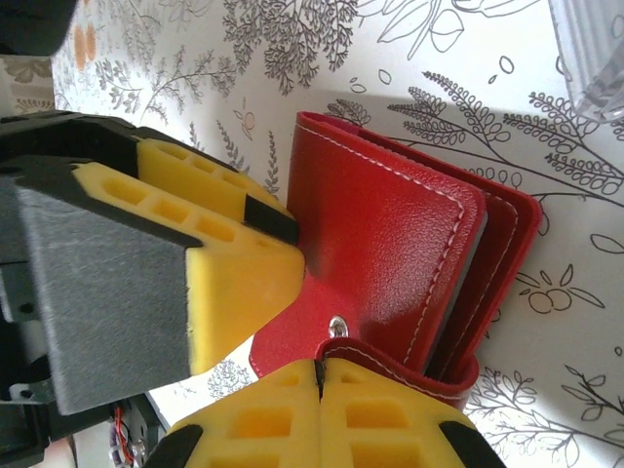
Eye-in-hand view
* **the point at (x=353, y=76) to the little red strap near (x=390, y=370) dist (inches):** 3.4
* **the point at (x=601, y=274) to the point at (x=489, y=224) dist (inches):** 0.9
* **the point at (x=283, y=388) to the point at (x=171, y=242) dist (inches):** 1.5
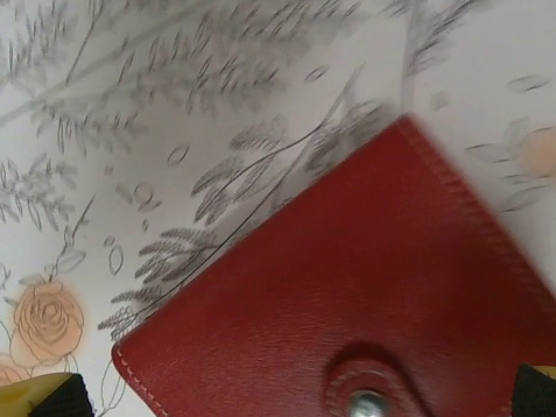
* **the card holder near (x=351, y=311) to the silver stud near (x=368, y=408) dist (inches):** 1.0
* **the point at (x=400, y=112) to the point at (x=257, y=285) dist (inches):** 2.4
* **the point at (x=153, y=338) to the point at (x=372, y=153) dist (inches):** 3.1
